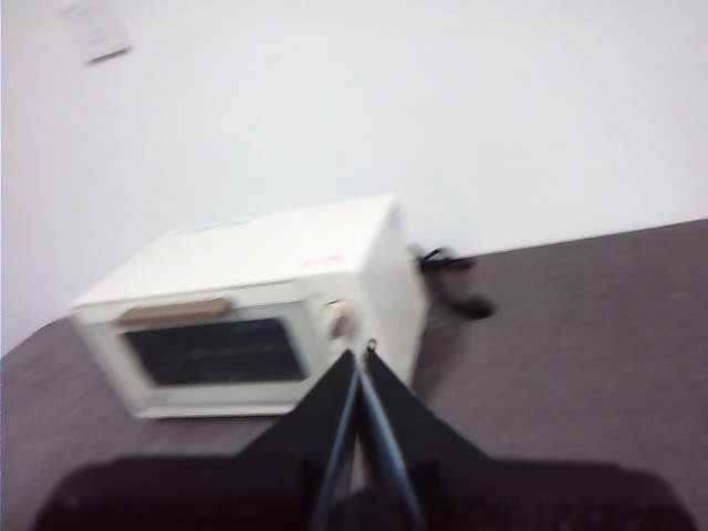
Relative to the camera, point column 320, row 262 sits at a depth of 49.6 centimetres.
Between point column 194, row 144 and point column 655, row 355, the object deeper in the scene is point column 194, row 144.
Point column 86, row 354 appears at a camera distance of 90.8 centimetres.
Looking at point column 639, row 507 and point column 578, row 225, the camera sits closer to point column 639, row 507.
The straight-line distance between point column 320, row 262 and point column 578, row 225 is 53.0 centimetres.
